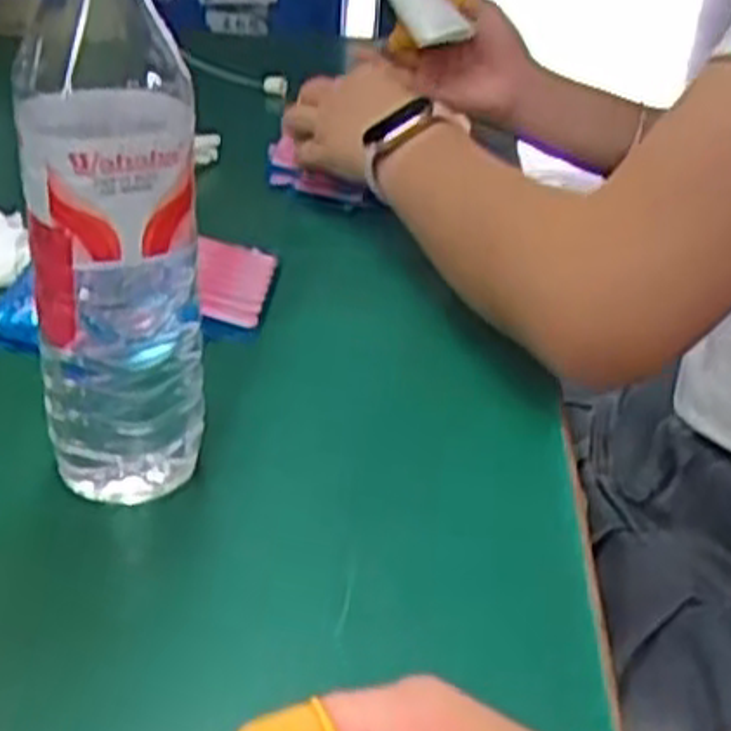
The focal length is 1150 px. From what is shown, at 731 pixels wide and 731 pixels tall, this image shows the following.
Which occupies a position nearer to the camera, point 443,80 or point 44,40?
point 44,40

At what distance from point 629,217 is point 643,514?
0.272 metres

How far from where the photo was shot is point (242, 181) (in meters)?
0.859

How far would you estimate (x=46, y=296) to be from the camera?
42.7 cm

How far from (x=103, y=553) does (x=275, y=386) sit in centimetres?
16.4

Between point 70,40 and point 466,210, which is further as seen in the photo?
point 466,210

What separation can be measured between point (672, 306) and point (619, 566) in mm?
216

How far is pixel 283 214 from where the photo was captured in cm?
81.2

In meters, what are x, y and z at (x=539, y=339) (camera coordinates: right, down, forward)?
(0.082, -0.012, 0.557)

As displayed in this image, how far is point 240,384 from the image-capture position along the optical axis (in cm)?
57.4

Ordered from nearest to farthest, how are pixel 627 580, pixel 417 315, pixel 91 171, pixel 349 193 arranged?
pixel 91 171
pixel 417 315
pixel 627 580
pixel 349 193

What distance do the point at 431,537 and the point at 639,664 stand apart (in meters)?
0.144

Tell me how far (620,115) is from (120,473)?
58.9cm

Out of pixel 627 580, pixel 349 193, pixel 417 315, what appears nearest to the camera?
pixel 417 315

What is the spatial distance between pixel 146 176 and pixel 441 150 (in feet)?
0.938

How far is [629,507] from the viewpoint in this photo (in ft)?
2.317

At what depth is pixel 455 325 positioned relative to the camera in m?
0.586

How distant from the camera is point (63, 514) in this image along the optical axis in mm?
461

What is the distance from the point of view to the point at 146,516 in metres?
0.464

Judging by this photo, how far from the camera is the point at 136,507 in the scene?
46.3 cm

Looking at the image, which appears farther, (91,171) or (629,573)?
(629,573)

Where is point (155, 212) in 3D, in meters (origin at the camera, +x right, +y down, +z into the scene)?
(-0.075, -0.055, 0.412)

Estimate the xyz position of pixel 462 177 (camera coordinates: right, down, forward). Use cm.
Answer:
(5.3, -10.2, 63.8)
